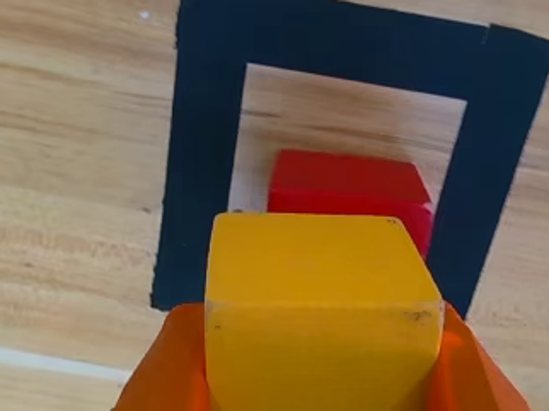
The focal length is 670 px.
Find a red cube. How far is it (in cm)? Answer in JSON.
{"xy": [353, 190], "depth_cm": 16.6}
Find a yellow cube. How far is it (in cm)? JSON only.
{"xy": [319, 341], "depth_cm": 11.5}
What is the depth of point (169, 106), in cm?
19.2
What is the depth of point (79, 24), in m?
0.184
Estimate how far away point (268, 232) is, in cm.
13.3
